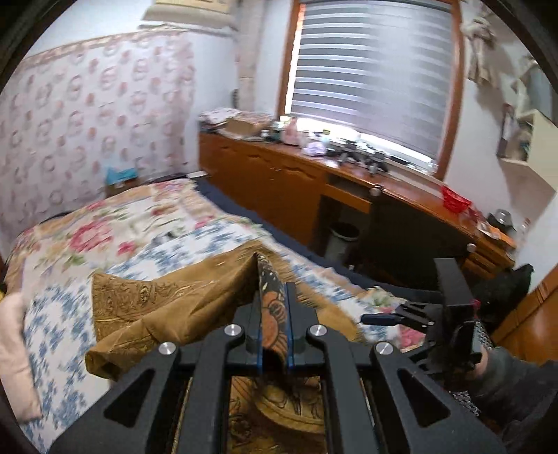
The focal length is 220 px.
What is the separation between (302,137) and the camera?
1569mm

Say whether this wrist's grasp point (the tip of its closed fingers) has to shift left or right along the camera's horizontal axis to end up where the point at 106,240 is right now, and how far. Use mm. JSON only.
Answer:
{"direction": "left", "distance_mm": 804}

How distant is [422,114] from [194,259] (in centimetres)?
163.9

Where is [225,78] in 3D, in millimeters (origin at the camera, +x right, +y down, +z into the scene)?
(-565, -1678, 1863)

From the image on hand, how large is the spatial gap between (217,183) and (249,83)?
3.544 ft

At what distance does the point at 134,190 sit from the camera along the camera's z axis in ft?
3.88

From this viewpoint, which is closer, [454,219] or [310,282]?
[310,282]

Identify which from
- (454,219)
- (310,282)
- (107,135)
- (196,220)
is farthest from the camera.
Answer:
(107,135)

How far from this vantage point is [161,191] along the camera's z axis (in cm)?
123.7

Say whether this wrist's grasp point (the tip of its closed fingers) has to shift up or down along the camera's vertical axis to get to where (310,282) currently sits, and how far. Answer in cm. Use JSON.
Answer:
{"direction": "down", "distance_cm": 6.2}

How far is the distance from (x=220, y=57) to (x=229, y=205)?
179.5cm

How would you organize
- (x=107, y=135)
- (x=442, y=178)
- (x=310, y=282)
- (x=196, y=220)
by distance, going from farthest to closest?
(x=107, y=135)
(x=442, y=178)
(x=196, y=220)
(x=310, y=282)

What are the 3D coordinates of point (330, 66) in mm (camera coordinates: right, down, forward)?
(438, -1369, 1356)

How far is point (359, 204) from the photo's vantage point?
1.19 meters

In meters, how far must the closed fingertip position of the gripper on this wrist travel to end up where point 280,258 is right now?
0.29

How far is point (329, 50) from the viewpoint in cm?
127.7

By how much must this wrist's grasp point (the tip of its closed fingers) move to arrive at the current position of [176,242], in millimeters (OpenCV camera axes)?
(-222, -10, 309)

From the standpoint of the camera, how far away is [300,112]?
5.647 feet

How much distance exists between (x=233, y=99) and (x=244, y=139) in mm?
811

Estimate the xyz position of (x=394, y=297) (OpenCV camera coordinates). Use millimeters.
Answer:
(424, 237, 670)

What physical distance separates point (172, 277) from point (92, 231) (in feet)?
2.94

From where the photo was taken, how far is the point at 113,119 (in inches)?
49.46

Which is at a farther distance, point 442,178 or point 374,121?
point 374,121

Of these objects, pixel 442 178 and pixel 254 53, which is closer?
pixel 442 178

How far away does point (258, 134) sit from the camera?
1.70 metres

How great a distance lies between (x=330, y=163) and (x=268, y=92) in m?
1.09

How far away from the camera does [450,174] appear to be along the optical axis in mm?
1091
